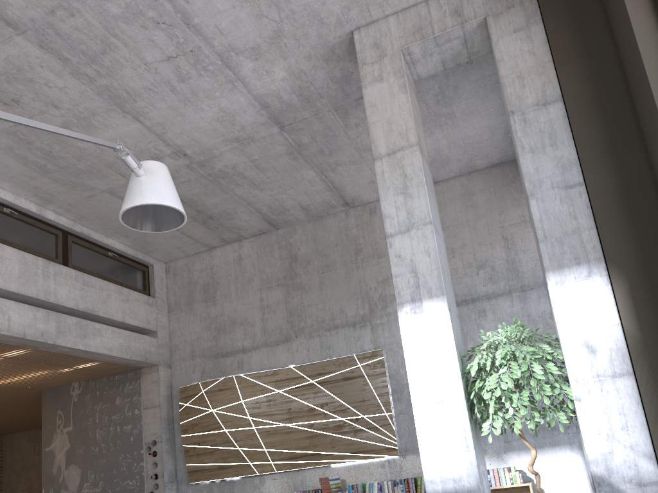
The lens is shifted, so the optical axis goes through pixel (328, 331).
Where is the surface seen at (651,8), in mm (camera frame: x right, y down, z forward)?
(2137, -2138, 3730)

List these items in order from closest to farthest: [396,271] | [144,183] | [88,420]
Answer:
[144,183] → [396,271] → [88,420]

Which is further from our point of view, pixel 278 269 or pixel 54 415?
pixel 54 415

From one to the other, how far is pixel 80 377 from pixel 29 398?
209cm

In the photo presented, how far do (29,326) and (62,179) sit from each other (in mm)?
1867

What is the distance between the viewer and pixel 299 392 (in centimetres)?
839

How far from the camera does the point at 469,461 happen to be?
4.13 m

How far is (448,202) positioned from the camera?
8.14 m

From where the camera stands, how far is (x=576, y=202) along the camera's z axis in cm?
417

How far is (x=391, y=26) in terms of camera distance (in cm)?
506

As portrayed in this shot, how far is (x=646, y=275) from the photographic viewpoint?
3905 millimetres

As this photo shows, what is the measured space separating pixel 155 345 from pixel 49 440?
2.66 meters

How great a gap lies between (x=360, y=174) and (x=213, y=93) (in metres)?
2.56

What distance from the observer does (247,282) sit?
30.1 feet

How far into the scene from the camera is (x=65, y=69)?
524cm

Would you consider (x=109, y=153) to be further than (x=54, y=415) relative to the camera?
No

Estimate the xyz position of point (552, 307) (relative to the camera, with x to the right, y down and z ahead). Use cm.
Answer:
(163, -18, 411)

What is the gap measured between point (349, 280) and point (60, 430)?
5.63m

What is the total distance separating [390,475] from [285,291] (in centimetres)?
325

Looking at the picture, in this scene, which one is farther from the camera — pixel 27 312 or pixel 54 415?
pixel 54 415

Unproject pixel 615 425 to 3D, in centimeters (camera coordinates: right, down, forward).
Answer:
(194, 64, 381)

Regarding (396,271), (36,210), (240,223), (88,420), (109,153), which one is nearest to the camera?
(396,271)

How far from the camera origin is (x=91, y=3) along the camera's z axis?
4581mm
